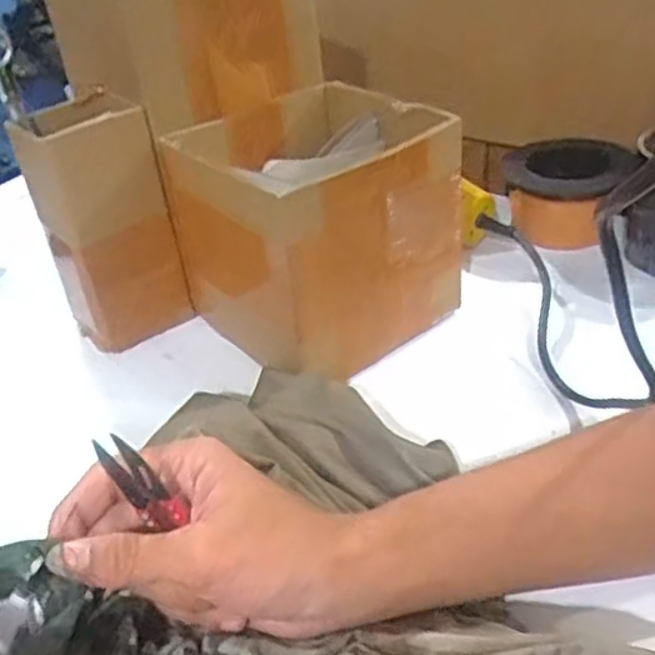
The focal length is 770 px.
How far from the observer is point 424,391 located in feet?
1.726

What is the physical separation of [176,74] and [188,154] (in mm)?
59

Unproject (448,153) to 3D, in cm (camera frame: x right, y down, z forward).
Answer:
(8.0, -11.5, 51.0)

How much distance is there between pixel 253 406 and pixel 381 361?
0.105 meters

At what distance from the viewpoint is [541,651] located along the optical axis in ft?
1.037

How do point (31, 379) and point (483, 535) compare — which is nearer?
point (483, 535)

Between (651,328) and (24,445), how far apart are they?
461 millimetres

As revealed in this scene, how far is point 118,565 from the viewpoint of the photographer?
1.048 feet

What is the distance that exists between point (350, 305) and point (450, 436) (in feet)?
0.372

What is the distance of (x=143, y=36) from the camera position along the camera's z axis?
495mm

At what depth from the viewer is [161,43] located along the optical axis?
0.504 m

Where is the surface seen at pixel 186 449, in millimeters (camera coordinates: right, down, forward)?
(-64, 55, 351)

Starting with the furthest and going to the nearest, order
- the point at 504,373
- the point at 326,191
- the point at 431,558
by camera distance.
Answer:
the point at 504,373 > the point at 326,191 > the point at 431,558

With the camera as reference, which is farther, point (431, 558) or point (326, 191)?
point (326, 191)

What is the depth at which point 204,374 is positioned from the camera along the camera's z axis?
566 millimetres

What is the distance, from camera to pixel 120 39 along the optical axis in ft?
1.661

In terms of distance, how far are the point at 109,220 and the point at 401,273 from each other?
8.33 inches

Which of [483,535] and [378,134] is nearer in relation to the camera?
[483,535]

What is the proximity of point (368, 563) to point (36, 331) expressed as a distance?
390 millimetres

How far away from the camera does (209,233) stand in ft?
1.747

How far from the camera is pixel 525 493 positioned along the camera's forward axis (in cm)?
36.0

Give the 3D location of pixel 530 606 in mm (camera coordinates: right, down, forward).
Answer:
(101, 139, 385)

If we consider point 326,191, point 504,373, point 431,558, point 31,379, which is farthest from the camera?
point 31,379
